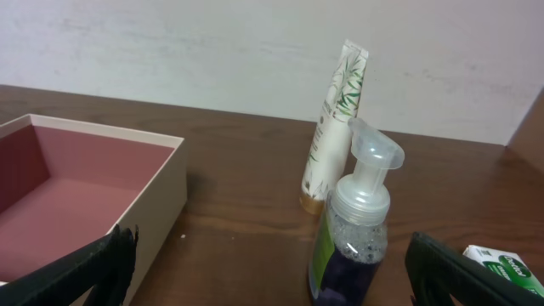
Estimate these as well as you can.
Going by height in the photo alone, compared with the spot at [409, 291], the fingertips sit higher.
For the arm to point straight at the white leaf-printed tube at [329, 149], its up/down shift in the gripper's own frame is 5.4 centimetres down.
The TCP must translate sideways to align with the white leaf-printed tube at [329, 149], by 6.5 centimetres right.
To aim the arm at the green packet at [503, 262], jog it 24.2 centimetres right and 15.1 centimetres down.
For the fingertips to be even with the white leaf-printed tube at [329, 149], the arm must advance 21.0 centimetres.
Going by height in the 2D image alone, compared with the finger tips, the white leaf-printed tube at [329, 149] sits higher.
